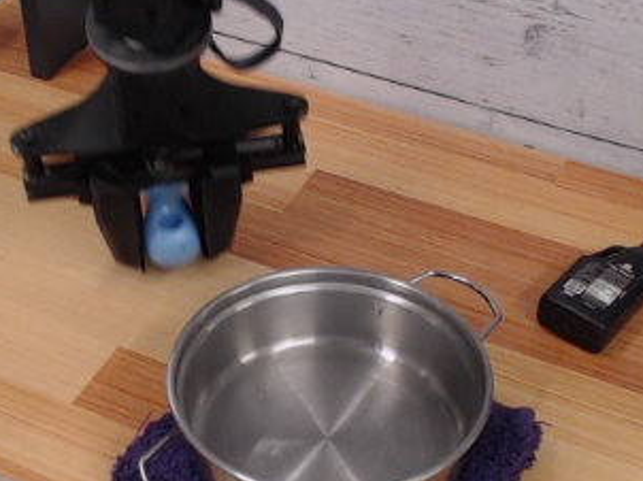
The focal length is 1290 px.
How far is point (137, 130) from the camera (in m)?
0.44
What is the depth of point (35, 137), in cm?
44.6
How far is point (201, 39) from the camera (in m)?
0.41
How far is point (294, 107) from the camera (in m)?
0.46
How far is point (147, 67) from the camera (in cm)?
40.4
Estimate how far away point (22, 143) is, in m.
0.44
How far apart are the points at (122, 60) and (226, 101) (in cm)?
6.1
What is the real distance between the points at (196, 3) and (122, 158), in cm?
8.2
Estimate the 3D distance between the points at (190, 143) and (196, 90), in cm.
2.4
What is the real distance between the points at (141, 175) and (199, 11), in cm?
7.4
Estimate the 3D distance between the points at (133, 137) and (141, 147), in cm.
0.5
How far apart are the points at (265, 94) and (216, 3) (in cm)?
6.1
